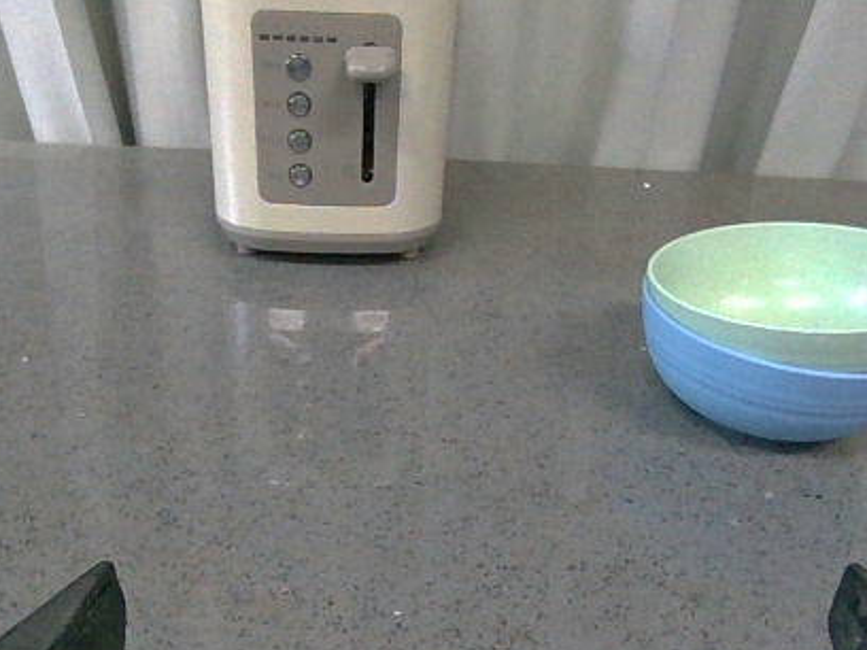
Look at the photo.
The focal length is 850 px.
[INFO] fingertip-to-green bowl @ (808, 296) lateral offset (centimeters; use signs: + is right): +21.9
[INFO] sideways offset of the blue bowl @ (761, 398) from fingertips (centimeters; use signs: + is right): +15.7
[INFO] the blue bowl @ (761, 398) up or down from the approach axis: down
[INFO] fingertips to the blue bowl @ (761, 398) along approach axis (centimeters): 25.2
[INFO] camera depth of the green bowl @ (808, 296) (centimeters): 45.8
